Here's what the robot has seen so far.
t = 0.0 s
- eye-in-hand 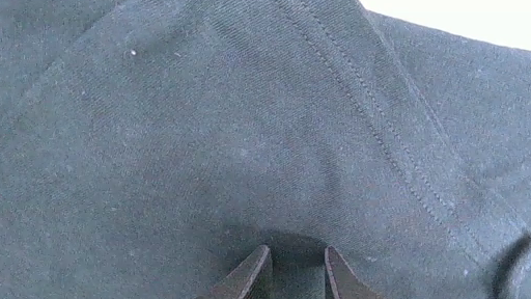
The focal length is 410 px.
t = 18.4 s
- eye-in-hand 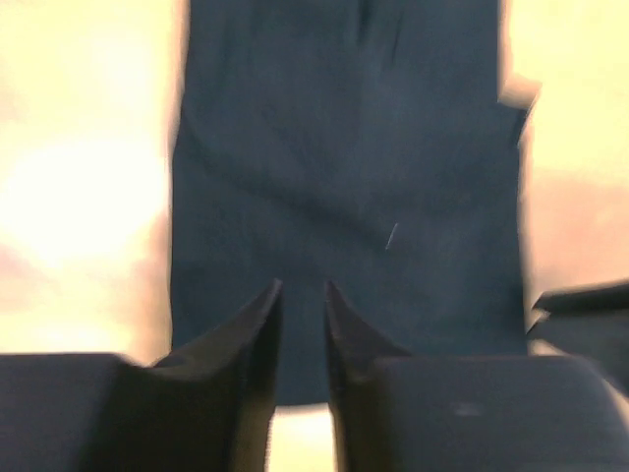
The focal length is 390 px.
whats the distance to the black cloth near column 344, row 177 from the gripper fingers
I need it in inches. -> Distance is 4.1 inches.
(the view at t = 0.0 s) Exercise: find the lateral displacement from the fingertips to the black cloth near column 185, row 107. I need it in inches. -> About 1.4 inches to the left, I think.
